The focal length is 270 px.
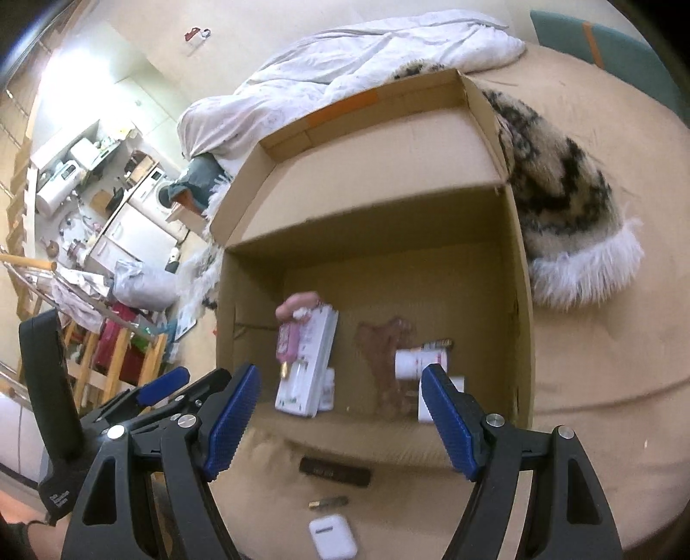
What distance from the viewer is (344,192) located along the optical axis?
21.1 cm

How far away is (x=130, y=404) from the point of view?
0.154m

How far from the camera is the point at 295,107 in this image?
1.448 feet

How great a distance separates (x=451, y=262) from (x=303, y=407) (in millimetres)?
205

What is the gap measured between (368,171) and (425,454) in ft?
0.753

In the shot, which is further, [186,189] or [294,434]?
[186,189]

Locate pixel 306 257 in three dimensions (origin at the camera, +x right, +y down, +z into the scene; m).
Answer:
(-0.042, -0.048, 0.303)

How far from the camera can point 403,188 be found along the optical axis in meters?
0.179

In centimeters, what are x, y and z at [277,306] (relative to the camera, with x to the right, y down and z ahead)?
(-8.6, 1.0, 33.9)

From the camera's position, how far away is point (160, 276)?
1.664 meters

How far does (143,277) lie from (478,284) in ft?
6.608

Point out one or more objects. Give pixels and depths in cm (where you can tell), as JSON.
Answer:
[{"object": "open cardboard box", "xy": [512, 275]}, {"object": "furry leopard-print blanket", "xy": [569, 202]}, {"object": "black bar", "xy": [334, 467], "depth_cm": 23.8}, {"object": "brown comb", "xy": [383, 349], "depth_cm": 26.6}, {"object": "white pill bottle", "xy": [416, 362], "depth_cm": 22.4}, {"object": "small gold stick", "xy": [328, 503], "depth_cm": 21.9}]

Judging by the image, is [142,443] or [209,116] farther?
[209,116]

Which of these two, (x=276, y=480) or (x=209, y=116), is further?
(x=209, y=116)

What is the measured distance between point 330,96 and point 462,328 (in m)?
0.809

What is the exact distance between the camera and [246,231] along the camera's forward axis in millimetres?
262

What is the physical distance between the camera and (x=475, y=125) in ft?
0.608

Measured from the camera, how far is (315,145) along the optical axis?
316 millimetres
